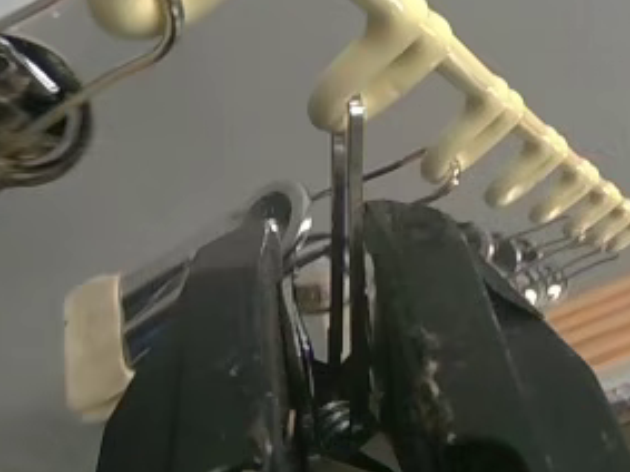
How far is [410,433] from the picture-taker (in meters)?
0.07

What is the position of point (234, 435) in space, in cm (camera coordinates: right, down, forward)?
(-0.6, 1.5, 6.8)

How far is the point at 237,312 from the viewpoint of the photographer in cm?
7.9

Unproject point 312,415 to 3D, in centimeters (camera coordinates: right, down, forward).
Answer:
(0.0, 1.8, 9.2)

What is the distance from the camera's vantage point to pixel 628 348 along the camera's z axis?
58.2 centimetres

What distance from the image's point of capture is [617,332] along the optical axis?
587 millimetres

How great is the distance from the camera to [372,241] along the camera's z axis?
0.291ft

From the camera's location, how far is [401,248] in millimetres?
84

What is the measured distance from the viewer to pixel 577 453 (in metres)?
0.07

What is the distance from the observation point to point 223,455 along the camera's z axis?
66mm

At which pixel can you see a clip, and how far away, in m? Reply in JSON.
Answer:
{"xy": [343, 397], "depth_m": 0.092}

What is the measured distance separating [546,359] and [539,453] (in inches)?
0.48
